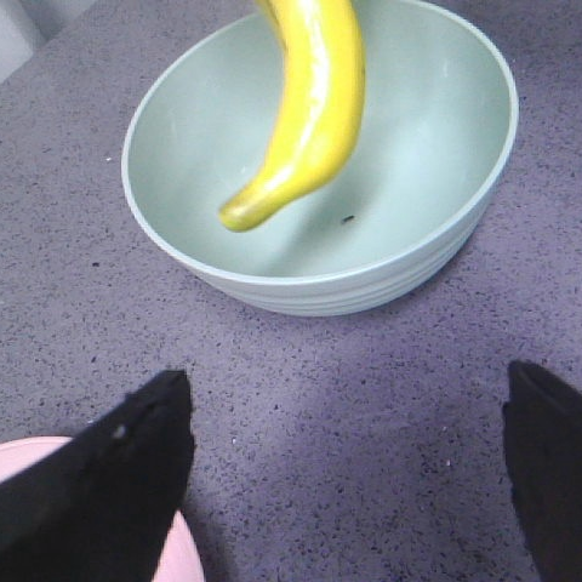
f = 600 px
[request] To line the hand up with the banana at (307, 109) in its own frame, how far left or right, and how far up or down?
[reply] left 1.1 cm / up 4.7 cm
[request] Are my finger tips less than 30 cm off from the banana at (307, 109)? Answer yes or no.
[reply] yes
